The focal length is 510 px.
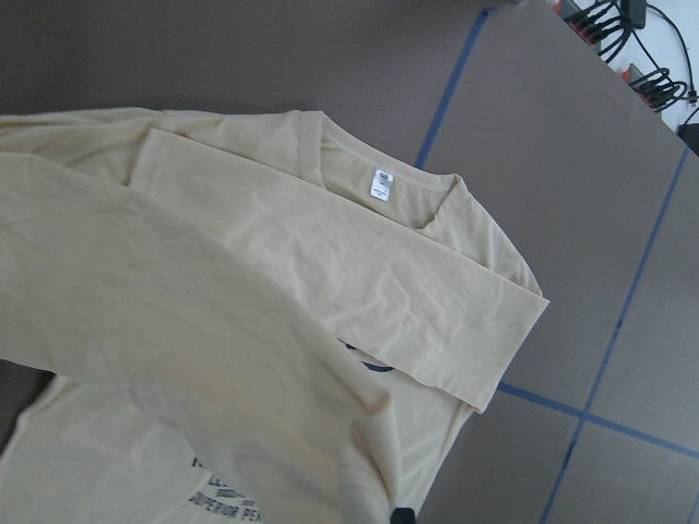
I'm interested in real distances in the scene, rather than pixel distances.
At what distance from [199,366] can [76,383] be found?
0.177 m

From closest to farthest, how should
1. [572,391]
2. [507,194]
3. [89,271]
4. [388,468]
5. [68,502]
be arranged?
[388,468] → [89,271] → [68,502] → [507,194] → [572,391]

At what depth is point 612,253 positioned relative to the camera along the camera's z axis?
2.154ft

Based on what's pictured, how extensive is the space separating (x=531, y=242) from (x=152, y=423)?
17.01 inches

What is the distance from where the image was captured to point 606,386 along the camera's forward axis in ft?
2.266

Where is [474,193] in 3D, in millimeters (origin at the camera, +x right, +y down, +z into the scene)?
(130, -74, 530)

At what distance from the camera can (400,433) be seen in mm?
520

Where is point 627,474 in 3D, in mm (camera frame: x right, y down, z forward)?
(410, 310, 748)

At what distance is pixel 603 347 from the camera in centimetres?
67.5

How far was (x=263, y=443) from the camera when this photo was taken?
22.6 cm

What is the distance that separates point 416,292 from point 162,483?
28.1cm

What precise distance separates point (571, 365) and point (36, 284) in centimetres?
59.7

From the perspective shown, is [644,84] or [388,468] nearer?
[388,468]

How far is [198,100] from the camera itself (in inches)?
15.12

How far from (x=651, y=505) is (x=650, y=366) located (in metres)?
0.245

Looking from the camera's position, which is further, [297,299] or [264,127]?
[297,299]

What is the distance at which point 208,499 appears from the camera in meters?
0.429

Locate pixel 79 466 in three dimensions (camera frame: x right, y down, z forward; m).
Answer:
(-0.201, 0.150, 0.376)

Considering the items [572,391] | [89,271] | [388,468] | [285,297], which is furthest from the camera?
[572,391]

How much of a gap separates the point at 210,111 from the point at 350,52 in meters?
0.135

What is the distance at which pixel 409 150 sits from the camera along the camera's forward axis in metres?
0.482

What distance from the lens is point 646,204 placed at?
2.222 feet

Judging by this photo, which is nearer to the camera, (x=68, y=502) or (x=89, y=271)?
(x=89, y=271)
